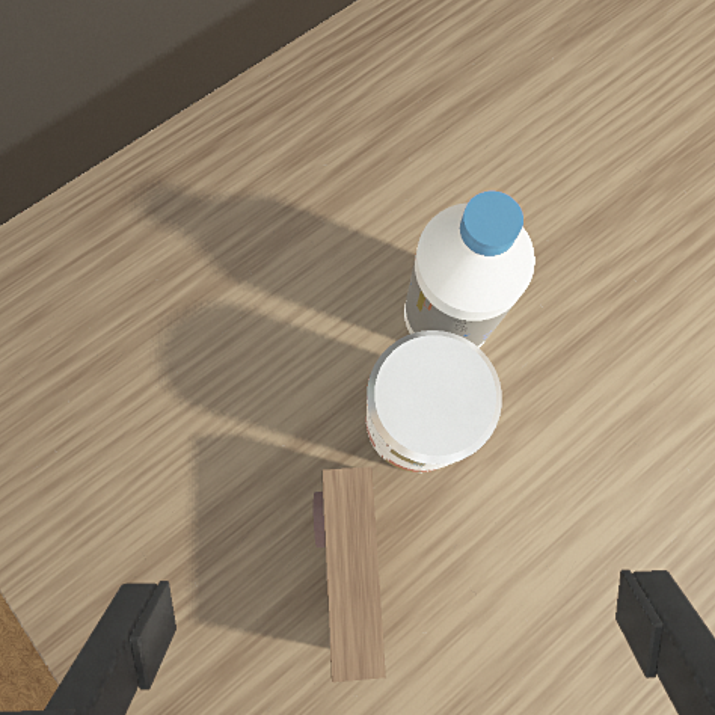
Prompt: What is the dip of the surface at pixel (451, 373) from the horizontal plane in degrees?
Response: ~0 deg

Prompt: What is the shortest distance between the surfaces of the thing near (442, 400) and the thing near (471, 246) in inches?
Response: ~0.5 in

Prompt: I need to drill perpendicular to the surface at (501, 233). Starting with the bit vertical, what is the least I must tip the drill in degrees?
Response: ~0 deg

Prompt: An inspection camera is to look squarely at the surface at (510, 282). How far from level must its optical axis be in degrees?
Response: ~34 deg

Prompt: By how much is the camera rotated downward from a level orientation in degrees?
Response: ~77 deg

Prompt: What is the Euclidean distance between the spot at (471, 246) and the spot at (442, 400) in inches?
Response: ~3.3 in

